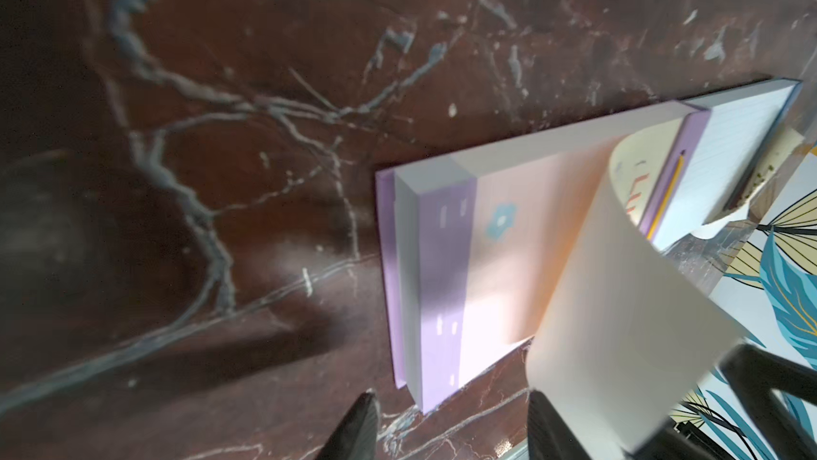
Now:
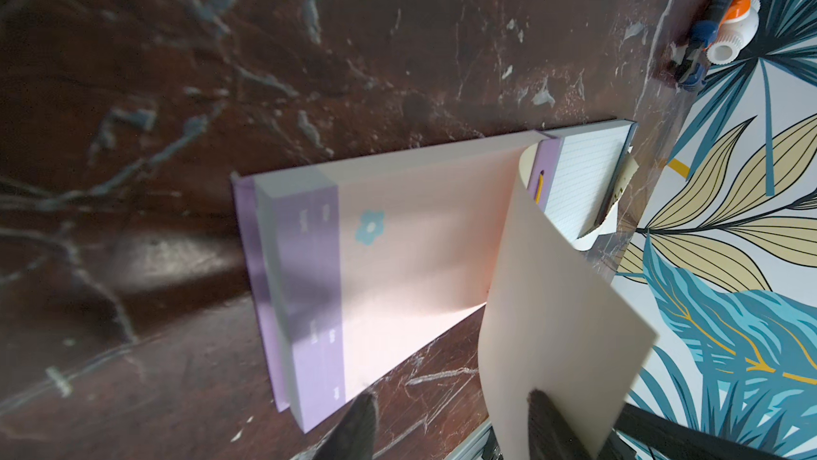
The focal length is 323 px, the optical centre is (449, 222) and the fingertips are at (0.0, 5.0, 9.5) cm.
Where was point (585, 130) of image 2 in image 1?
[741, 95]
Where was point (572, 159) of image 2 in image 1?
[719, 131]
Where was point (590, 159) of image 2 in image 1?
[738, 131]
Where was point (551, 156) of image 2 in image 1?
[696, 131]
